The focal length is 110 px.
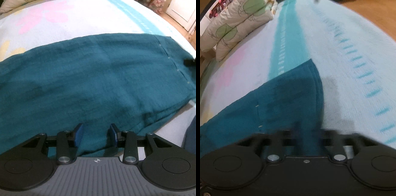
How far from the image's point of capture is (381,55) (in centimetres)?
16.0

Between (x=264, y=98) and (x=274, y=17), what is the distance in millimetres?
565

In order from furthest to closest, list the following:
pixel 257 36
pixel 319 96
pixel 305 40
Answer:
pixel 257 36
pixel 305 40
pixel 319 96

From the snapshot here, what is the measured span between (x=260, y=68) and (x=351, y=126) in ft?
0.975

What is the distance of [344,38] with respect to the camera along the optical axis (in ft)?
0.723

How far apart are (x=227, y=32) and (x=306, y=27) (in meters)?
0.558

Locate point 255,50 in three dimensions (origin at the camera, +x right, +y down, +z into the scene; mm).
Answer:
(-182, -196, 417)

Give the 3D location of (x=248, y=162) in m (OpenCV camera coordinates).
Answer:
(-0.028, 0.035, 0.051)

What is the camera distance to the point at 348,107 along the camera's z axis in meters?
0.157

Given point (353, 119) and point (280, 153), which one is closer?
point (280, 153)

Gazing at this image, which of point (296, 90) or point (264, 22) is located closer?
point (296, 90)

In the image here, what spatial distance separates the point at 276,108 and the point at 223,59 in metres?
0.824

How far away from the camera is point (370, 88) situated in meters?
0.151

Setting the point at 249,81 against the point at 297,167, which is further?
the point at 249,81

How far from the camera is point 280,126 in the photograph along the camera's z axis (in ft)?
0.581

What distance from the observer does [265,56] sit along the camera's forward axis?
34.2 centimetres

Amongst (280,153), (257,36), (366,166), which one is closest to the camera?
(366,166)

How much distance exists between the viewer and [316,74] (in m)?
0.198

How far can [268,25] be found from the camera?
1.614 feet

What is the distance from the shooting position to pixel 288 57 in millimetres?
279

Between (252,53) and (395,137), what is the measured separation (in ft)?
1.678

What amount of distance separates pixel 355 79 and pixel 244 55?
47.5 centimetres

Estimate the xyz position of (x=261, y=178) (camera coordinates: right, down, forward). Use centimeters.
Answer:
(-1.9, 3.8, 4.2)
